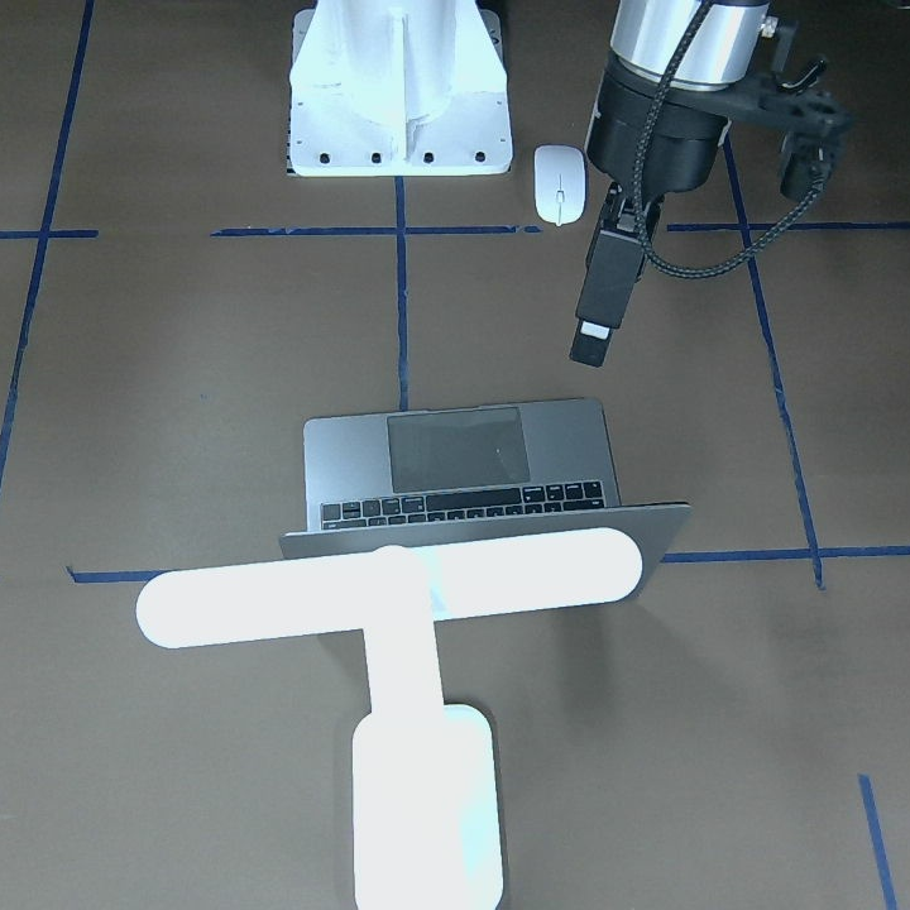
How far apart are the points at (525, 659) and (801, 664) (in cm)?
25.9
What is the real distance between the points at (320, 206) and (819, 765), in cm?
77.8
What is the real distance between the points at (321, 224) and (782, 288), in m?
0.531
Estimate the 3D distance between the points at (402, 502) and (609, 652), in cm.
24.2
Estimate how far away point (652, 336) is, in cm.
95.9
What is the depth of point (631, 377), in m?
0.934
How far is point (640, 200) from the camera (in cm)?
49.2
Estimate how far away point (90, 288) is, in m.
0.953
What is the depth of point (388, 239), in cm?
99.3
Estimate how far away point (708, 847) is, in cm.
74.9
